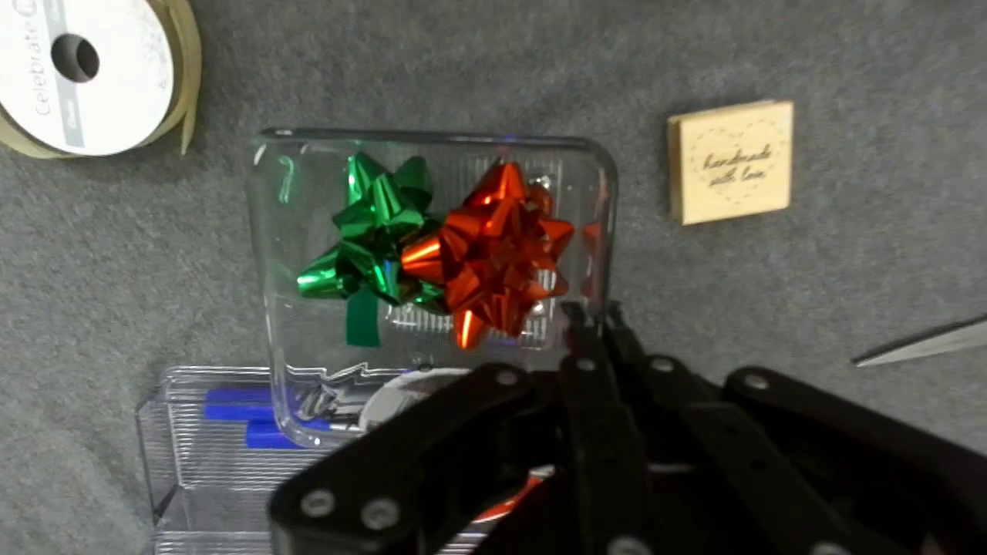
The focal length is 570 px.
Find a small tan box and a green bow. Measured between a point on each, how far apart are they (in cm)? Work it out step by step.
Small tan box: pixel (732, 165), depth ≈ 26.9 cm
Green bow: pixel (385, 208), depth ≈ 20.7 cm
Offset in the image plane ≈ 15.6 cm
Depth offset = 26.9 - 20.7 = 6.2 cm
Straight-line distance = √(offset in the image plane² + depth offset²) = √(15.6² + 6.2²) = 16.8 cm
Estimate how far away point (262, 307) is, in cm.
31.1
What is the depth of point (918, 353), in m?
0.334
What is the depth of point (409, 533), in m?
0.087
